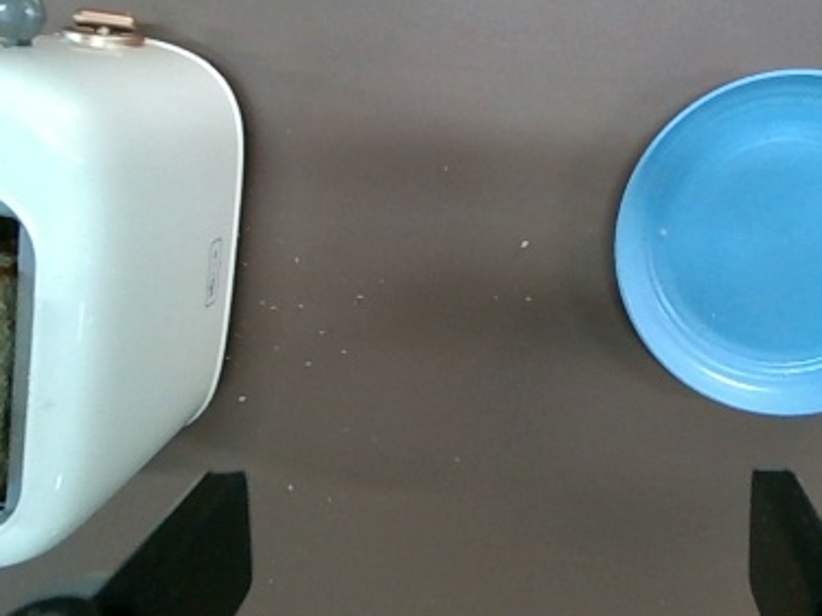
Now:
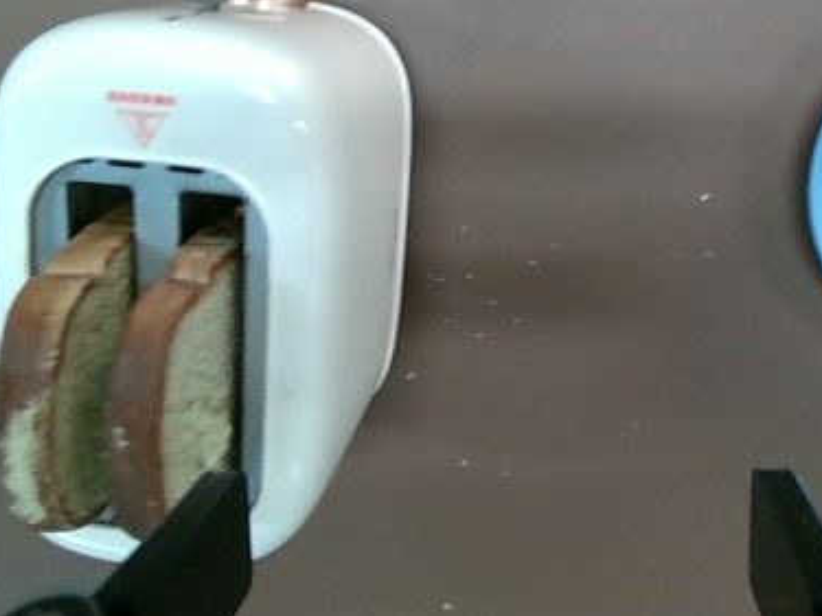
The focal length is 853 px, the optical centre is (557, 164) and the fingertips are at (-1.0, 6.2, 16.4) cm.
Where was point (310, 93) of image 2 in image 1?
[84, 127]
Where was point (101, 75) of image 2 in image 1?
out of view
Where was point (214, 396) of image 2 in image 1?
out of view
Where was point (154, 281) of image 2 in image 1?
out of view
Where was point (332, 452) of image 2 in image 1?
[113, 465]
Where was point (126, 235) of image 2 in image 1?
out of view
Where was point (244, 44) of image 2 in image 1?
[25, 79]
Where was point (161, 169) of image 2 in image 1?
out of view
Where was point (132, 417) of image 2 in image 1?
out of view
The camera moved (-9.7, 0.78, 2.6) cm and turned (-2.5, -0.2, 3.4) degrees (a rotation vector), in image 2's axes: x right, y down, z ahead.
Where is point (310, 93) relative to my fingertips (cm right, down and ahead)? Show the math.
Match in image 1: (84, 127)
Lens distortion: small
Corrected for the turn = (84, 127) rotated by (2.5, 0.2, -3.4) degrees = (84, 118)
Parallax in x = 84 - 310 = -226 px
Pixels from centre = 84 - 557 = -473 px
Depth = (focal length * move right - pixels from centre * move ahead) / parallax = (853 * (-9.7) - (-473) * 2.6) / (-226) = (-8274.1 - (-1229.8)) / (-226) = -7044.3 / (-226) = 31.2 cm
Right of the camera = (x - centre x) * depth / focal length = (310 - 557) * 31.2 / 853 = -9.0 cm
Down from the camera = (y - centre y) * depth / focal length = (93 - 164) * 31.2 / 853 = -2.6 cm
Offset = (right, down, depth) - fingertips = (-9.0, -2.6, 31.2) - (-1.0, 6.2, 16.4) = (-8.0, -8.8, 14.8) cm
If I closed now, would that point be between the fingertips? no
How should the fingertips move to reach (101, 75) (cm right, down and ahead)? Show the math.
Match in image 1: out of view, so can't triangulate
Depth ≈ 29.5 cm
Right of the camera = (x - centre x) * depth / focal length = (101 - 557) * 29.5 / 853 = -15.8 cm
Down from the camera = (y - centre y) * depth / focal length = (75 - 164) * 29.5 / 853 = -3.1 cm
Offset = (right, down, depth) - fingertips = (-15.8, -3.1, 29.5) - (-1.0, 6.2, 16.4) = (-14.8, -9.3, 13.1) cm
If I closed now, would that point be between the fingertips? no
